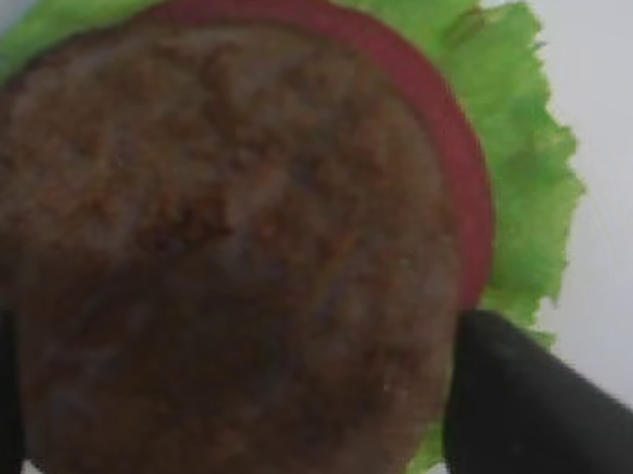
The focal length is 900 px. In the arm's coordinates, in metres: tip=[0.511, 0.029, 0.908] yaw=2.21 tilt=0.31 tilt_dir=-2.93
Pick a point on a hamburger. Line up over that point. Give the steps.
Hamburger: pixel (238, 257)
Spot straight below the gripper: (214, 326)
Error right in the image ≈ 0.004 m
Error up in the image ≈ 0.012 m
Image right, in the arm's axes = (cos(yaw), sin(yaw)) = (cos(2.21), sin(2.21)) = (-0.597, 0.803)
Image up, in the arm's axes = (-sin(yaw), cos(yaw)) = (-0.803, -0.597)
Move = error right × image right + error up × image up = 0.004 × (-0.597, 0.803) + 0.012 × (-0.803, -0.597) = (-0.012, -0.004) m
Target = tip + move = (0.511, 0.029) + (-0.012, -0.004) = (0.499, 0.025) m
Distance to move = √((-0.012)² + (-0.004)²) = 0.013 m
Already lined up (within 0.02 m)? 0.013 < 0.02, so yes
